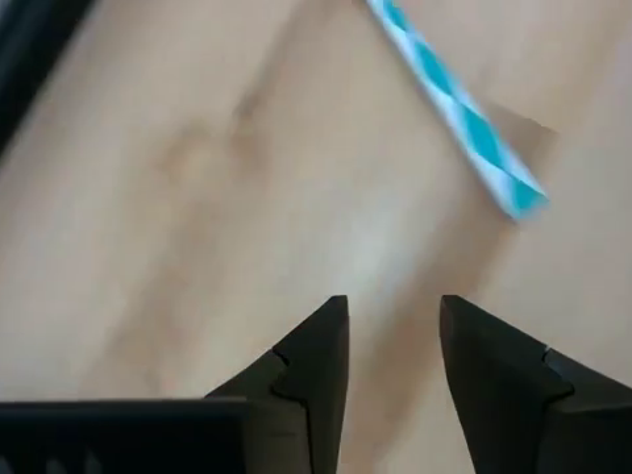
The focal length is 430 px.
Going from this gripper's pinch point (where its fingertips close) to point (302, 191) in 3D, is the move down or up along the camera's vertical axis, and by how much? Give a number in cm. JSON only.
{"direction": "up", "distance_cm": 3.9}

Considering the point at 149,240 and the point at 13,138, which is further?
the point at 13,138

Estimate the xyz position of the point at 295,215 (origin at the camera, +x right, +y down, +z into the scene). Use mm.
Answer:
(-8, -9, 183)

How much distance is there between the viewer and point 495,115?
0.168m

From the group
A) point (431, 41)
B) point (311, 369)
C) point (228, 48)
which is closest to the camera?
point (311, 369)

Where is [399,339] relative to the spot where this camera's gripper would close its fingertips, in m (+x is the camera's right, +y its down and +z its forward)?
(0.013, 0.020, 0.059)

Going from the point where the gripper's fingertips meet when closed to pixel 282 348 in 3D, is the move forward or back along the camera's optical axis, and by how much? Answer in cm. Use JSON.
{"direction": "back", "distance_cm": 3.2}

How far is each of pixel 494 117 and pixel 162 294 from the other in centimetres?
15.9

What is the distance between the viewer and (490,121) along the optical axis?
0.553 feet

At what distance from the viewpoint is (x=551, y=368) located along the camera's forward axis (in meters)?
0.064

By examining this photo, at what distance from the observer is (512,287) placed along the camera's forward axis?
0.159m

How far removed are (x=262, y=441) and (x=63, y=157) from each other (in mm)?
214

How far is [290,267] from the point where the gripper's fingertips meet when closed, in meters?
0.079

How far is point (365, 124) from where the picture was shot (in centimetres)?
18.0

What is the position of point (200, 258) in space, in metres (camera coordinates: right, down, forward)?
(-0.049, 0.009, 0.190)

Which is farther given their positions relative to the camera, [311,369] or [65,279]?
[65,279]

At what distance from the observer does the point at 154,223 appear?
0.646ft

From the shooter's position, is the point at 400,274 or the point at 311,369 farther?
the point at 400,274

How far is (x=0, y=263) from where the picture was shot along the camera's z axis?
21.2 cm

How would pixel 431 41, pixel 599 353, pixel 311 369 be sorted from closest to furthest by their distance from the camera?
pixel 311 369 → pixel 599 353 → pixel 431 41

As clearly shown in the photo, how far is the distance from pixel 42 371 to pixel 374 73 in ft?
0.648

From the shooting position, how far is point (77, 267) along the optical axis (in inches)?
8.00

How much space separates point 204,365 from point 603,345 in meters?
0.158

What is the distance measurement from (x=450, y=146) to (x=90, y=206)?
164 millimetres

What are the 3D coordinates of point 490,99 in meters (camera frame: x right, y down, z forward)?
(0.072, -0.057, 0.170)

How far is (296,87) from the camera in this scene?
0.622 feet

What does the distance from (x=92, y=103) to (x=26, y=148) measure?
39mm
